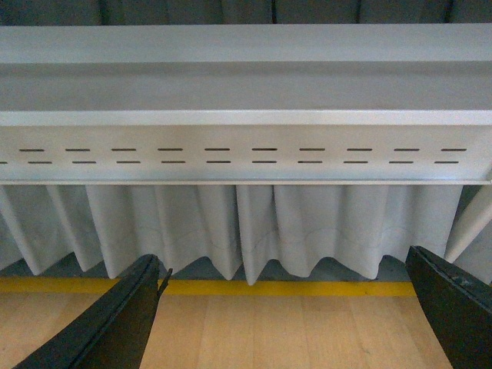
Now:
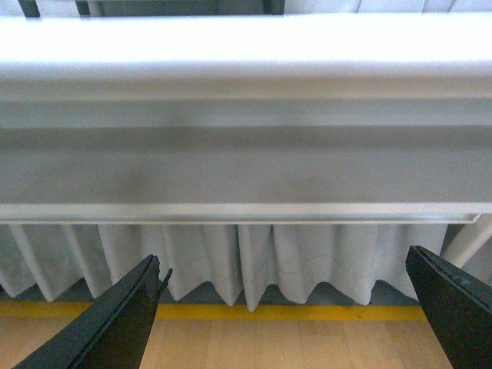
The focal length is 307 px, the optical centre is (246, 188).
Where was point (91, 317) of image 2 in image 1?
on the gripper
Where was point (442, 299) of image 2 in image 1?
on the gripper
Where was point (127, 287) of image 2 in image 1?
on the gripper
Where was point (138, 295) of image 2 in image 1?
on the gripper
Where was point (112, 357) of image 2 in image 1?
on the gripper
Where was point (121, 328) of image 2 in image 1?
on the gripper
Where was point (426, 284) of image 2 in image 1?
on the gripper
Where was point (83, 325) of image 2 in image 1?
on the gripper
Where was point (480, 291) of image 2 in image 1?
on the gripper
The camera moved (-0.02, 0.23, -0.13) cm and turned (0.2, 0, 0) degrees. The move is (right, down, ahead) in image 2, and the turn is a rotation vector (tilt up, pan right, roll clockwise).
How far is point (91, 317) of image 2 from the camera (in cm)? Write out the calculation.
Same point in image 1: it moves with the camera, so can't triangulate
Depth ≈ 7.1 cm
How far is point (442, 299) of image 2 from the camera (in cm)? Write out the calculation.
Same point in image 1: it moves with the camera, so can't triangulate
Depth ≈ 8.3 cm
